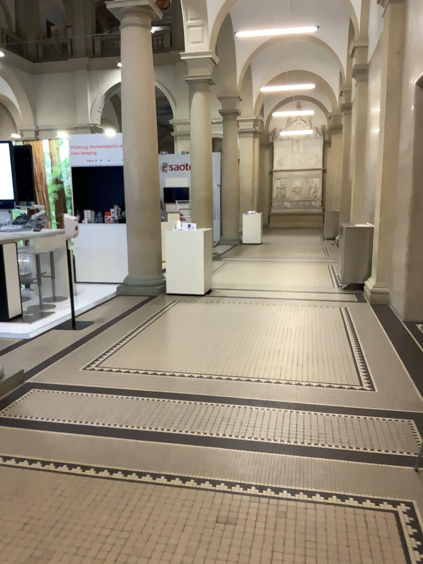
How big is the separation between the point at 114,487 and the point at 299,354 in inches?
93.6

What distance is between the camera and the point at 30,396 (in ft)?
11.3

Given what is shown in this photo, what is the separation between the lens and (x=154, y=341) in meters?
4.76

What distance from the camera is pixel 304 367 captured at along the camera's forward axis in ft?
13.1

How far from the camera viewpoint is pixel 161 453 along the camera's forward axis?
2678 mm

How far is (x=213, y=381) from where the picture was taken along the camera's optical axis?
375 centimetres

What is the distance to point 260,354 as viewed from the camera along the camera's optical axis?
4.36 metres

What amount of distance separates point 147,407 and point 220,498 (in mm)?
1128

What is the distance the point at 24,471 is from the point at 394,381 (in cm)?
271

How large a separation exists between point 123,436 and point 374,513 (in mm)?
1480

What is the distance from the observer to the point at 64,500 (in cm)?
227

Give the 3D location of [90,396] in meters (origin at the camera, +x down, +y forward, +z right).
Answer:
(0.88, 3.45, -0.88)

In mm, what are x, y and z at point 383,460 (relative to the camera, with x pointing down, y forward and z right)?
(1013, 2582, 947)

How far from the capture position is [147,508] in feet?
7.21

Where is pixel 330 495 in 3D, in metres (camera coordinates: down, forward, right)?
(1.06, 2.28, 0.58)

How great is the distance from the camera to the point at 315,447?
2729 mm
